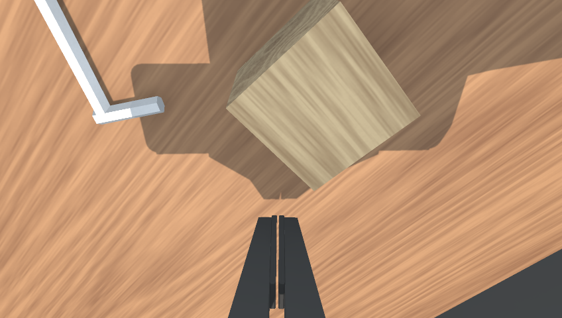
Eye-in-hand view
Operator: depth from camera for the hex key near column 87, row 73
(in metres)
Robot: Close to 0.099 metres.
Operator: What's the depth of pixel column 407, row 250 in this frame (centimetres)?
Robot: 15.4 centimetres or so.
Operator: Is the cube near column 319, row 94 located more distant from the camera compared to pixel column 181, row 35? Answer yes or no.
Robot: No
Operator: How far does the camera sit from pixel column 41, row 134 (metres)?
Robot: It's 0.114 metres away.
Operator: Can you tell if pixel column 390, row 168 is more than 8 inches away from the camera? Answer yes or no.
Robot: No
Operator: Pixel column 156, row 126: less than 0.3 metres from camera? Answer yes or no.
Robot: Yes
